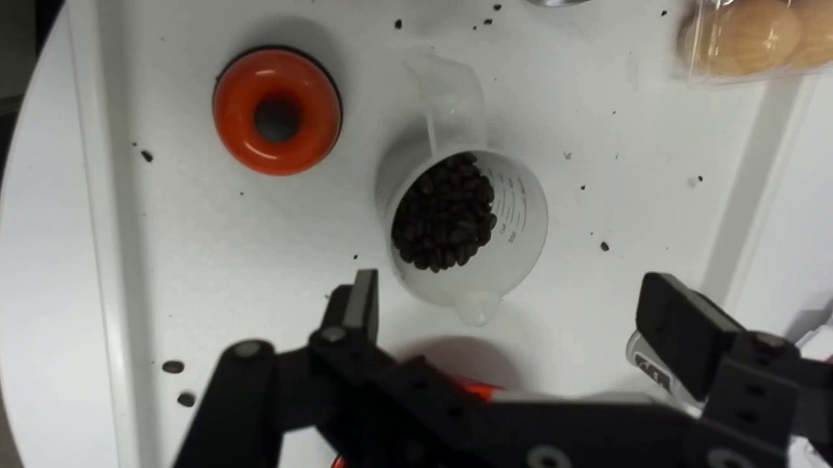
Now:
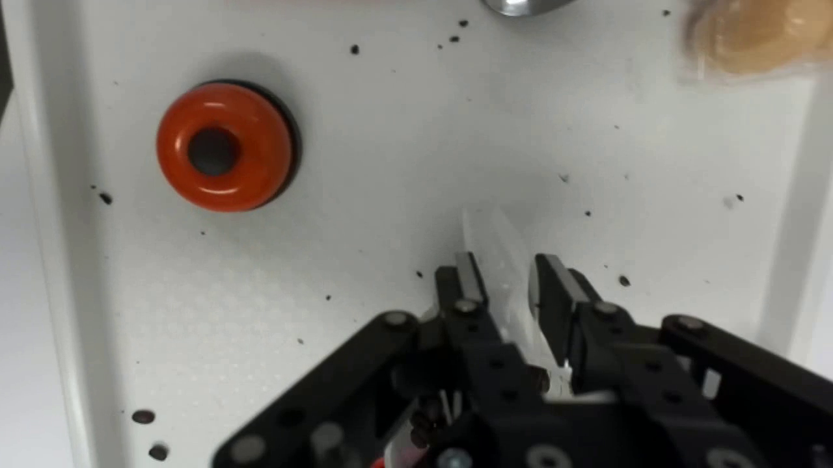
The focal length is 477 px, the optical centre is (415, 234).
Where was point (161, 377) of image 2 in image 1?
[193, 330]
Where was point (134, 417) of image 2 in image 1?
[164, 367]
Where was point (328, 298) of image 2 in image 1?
[355, 257]
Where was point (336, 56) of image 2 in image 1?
[381, 29]
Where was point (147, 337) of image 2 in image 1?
[181, 292]
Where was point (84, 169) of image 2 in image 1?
[125, 125]
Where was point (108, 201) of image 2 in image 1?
[149, 159]
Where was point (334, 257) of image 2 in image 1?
[363, 219]
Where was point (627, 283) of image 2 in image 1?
[606, 248]
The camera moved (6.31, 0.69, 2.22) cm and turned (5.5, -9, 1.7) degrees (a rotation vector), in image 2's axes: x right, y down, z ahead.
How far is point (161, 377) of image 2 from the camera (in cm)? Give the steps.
In image 1: (193, 330)
Lens distortion: small
Corrected for the turn = (193, 330) rotated by (-5.5, 9, -1.7) degrees = (278, 377)
Parallax in x = 278 − 161 = 117 px
Pixels from centre = 278 − 415 = -137 px
Depth = (focal length × move right − pixels from centre × move ahead) / parallax = (477 × 6.31 − (-137) × 2.22) / 117 = (3009.87 − (-304.14)) / 117 = 3314.01 / 117 = 28.3 cm
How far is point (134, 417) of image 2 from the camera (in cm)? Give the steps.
In image 1: (164, 367)
Lens distortion: small
Corrected for the turn = (164, 367) rotated by (-5.5, 9, -1.7) degrees = (251, 413)
Parallax in x = 251 − 134 = 117 px
Pixels from centre = 251 − 415 = -164 px
Depth = (focal length × move right − pixels from centre × move ahead) / parallax = (477 × 6.31 − (-164) × 2.22) / 117 = (3009.87 − (-364.08)) / 117 = 3373.95 / 117 = 28.8 cm
